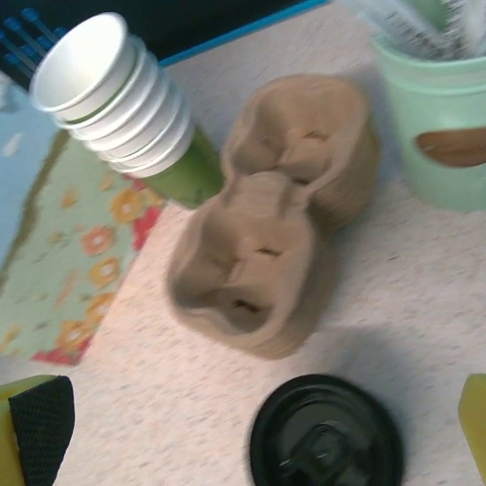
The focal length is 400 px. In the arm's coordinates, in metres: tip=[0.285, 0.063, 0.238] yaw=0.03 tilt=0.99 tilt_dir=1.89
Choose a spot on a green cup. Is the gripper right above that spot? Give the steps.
Green cup: at (472, 116)
Going straight down, the gripper lands at: (382, 425)
Error right in the image: about 0.084 m
Error up in the image: about 0.155 m
Image right, in the arm's axes = (cos(yaw), sin(yaw)) = (cos(0.03), sin(0.03)) = (1.000, 0.030)
Image up, in the arm's axes = (-sin(yaw), cos(yaw)) = (-0.030, 1.000)
Move = error right * image right + error up * image up = 0.084 * (1.000, 0.030) + 0.155 * (-0.030, 1.000) = (0.079, 0.158) m
Goal = tip + move = (0.285, 0.063) + (0.079, 0.158) = (0.364, 0.221) m
Distance to move = sqrt(0.079^2 + 0.158^2) = 0.177 m
Lined up (within 0.02 m)? 0.177 >= 0.02, so no
